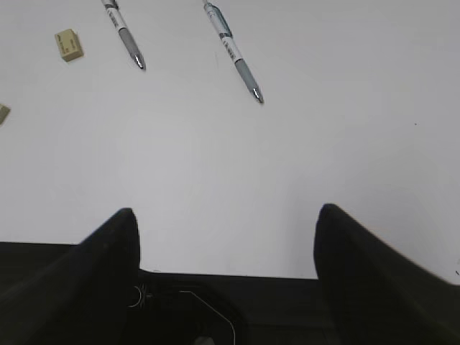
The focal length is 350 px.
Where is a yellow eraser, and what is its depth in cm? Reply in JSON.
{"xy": [67, 41], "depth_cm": 40.6}
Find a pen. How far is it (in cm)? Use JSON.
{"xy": [213, 11], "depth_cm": 41.0}
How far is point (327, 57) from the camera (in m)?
0.393
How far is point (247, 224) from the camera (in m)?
0.356
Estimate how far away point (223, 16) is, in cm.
41.1
